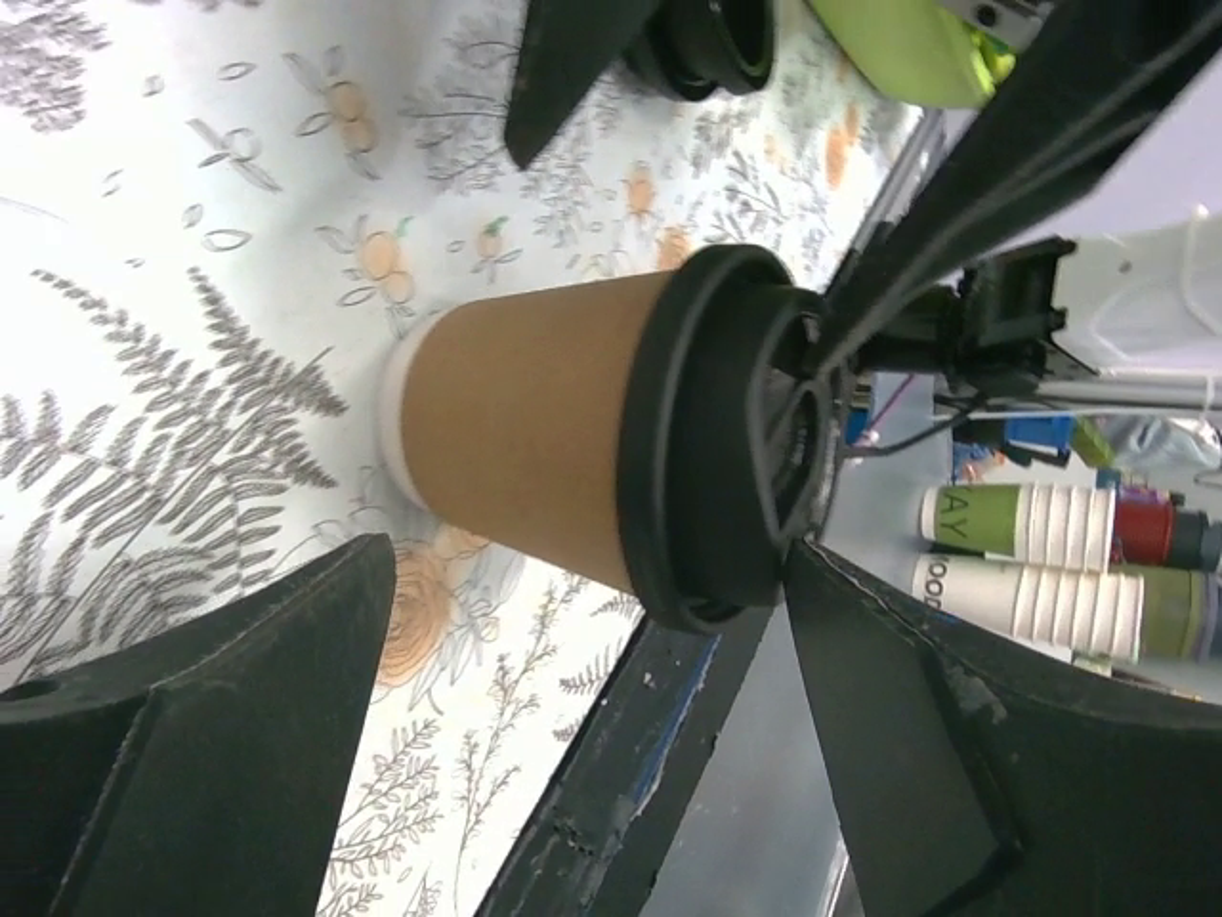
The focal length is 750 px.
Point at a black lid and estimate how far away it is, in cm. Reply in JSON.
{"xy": [732, 438], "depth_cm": 13.4}
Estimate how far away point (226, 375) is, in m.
0.164
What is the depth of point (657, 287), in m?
0.151
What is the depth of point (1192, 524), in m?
2.683
